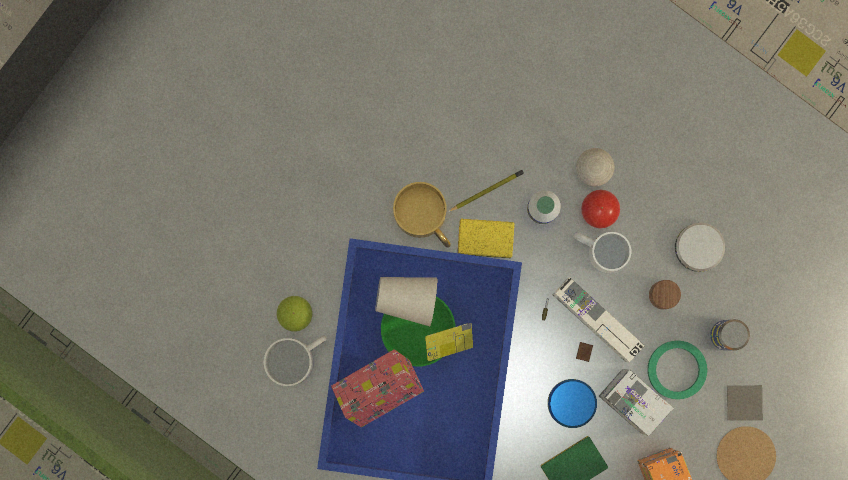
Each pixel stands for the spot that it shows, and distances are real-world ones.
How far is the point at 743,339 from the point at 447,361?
1.702ft

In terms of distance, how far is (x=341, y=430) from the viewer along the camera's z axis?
4391mm

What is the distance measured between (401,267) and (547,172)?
306mm

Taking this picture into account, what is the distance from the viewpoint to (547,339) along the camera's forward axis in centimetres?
440.1

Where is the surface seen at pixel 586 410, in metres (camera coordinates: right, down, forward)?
(0.282, 0.295, 4.361)

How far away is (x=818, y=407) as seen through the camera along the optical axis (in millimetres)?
4396

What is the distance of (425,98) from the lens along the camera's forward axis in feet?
14.501

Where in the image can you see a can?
[700, 247]

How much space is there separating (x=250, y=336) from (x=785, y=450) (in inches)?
37.61

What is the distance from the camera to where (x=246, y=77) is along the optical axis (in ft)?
14.506

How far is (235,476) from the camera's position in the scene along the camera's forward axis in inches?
204.55

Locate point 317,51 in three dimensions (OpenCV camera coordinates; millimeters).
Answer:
(-187, -331, 4423)

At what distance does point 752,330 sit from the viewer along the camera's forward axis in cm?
440.2

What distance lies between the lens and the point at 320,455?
14.165 ft

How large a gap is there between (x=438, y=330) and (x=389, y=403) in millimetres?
166

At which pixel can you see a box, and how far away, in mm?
[377, 388], 4289 mm
